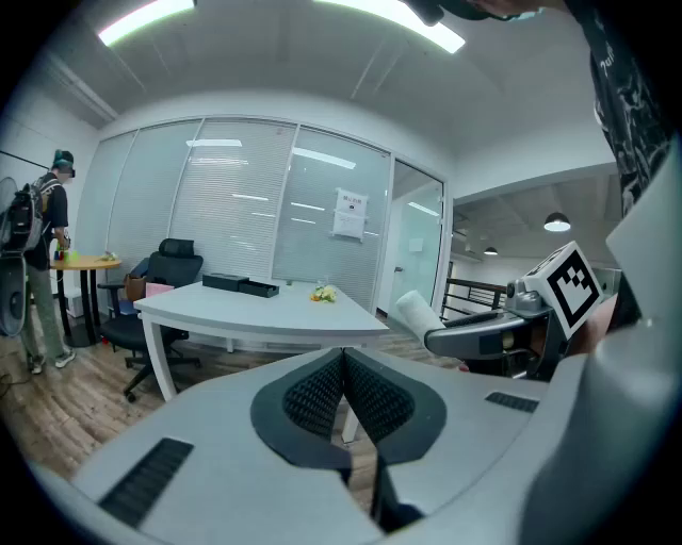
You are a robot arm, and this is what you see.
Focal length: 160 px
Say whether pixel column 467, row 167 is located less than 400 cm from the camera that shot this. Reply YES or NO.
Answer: YES
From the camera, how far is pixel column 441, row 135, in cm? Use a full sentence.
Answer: In camera coordinates, pixel column 441, row 135 has a depth of 192.1 cm.
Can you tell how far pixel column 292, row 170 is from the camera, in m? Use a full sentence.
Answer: From the viewpoint of this photo, pixel column 292, row 170 is 1.416 m away.
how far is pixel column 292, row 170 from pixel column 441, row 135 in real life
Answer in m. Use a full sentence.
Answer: In the real scene, pixel column 441, row 135 and pixel column 292, row 170 are separated by 2.509 m, point to point.
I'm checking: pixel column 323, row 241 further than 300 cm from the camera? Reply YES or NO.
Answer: NO
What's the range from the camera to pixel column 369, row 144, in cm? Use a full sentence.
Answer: From where the picture was taken, pixel column 369, row 144 is about 157.9 cm away.
